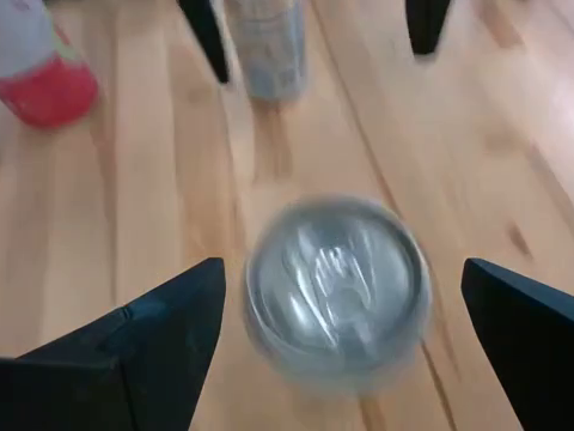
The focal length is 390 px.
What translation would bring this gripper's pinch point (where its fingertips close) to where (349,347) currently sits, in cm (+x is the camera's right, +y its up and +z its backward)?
(-0.1, -1.9, -0.1)

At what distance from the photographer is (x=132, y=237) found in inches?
10.84

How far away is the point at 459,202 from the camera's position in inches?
10.17

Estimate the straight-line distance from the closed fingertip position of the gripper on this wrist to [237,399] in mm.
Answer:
147

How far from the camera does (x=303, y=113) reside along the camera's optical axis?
12.24 inches

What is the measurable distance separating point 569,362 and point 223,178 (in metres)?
0.249

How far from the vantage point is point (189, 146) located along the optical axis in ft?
1.009

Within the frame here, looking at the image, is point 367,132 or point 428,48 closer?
point 428,48

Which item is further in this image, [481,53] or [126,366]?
[481,53]

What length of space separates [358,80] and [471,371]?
232mm

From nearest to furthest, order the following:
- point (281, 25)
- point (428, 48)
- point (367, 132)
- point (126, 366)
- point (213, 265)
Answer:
point (126, 366) < point (213, 265) < point (428, 48) < point (281, 25) < point (367, 132)

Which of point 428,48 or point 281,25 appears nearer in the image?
point 428,48

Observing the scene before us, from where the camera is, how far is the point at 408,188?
26.8 cm

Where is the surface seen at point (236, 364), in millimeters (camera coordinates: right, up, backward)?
(-29, -86, -228)

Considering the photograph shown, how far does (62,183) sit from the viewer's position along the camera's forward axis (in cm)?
30.4

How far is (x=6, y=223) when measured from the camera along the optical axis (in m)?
0.292

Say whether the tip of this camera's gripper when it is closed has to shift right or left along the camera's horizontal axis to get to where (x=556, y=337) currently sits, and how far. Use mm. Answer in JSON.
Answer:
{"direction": "right", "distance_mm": 32}

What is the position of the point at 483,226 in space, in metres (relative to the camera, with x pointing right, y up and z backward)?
(0.130, -0.008, -0.248)

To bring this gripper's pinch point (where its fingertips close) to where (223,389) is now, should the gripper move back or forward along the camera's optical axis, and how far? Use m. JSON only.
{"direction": "forward", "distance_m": 0.114}

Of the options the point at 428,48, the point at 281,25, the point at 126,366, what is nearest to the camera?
the point at 126,366

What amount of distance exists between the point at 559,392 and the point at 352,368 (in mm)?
52

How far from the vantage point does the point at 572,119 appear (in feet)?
0.917

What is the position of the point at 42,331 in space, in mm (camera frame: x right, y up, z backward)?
(-150, -71, -251)

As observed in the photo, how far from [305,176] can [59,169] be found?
189mm

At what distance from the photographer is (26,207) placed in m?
0.297

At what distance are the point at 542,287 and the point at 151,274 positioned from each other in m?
0.230

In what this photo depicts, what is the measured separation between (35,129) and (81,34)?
0.388 ft
